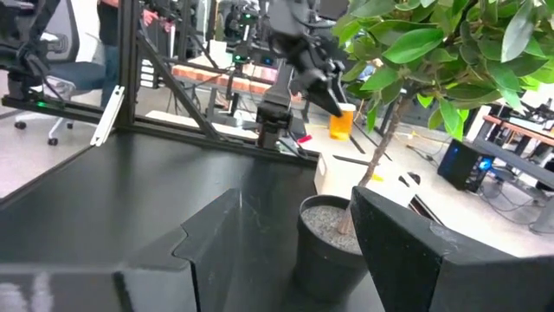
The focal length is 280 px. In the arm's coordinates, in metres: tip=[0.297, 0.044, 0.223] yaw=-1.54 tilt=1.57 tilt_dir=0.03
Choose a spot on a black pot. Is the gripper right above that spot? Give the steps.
Black pot: pixel (331, 269)
Where the gripper would land: below the picture
Offset right in the picture: about 0.094 m
Offset up in the picture: about 0.158 m
Picture right, in the arm's axes = (cos(yaw), sin(yaw)) = (cos(-1.54), sin(-1.54)) = (0.031, -1.000)
Picture up, in the arm's axes = (-sin(yaw), cos(yaw)) = (1.000, 0.031)
Move = offset right * picture right + offset up * picture up = 0.094 * (0.031, -1.000) + 0.158 * (1.000, 0.031) = (0.161, -0.089) m
Goal = tip + move = (0.297, 0.044) + (0.161, -0.089) = (0.458, -0.045) m
Length of the move = sqrt(0.161^2 + (-0.089)^2) = 0.184 m
Lined up (within 0.02 m)? 0.184 >= 0.02, so no
